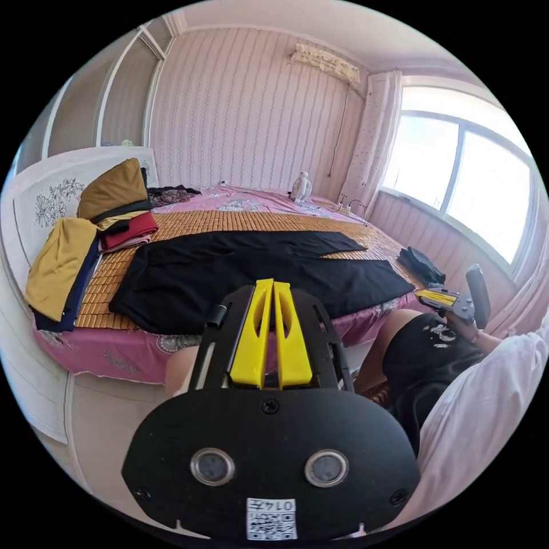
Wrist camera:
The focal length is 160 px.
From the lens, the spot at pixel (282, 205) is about 1480 mm away.
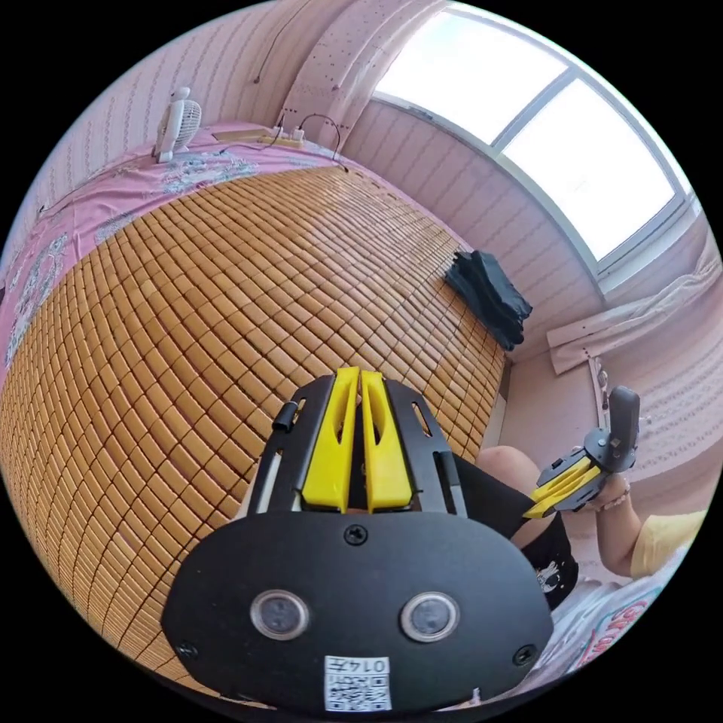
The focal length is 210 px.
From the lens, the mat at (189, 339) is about 257 mm away.
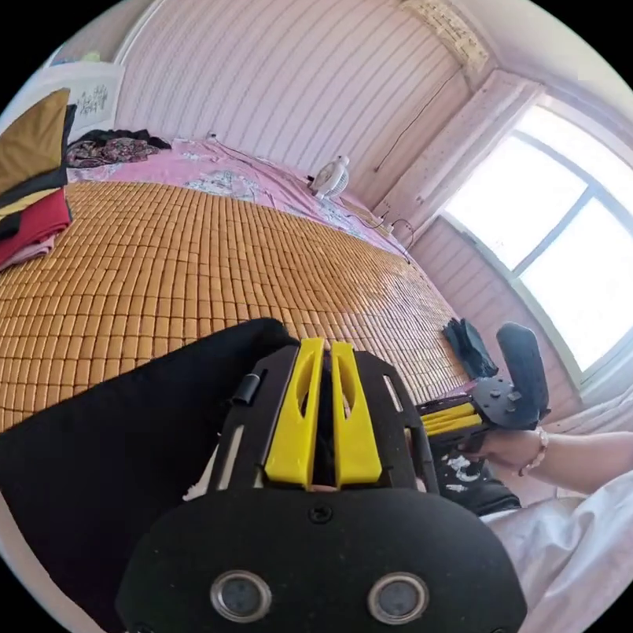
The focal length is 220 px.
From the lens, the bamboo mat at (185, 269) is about 488 mm away.
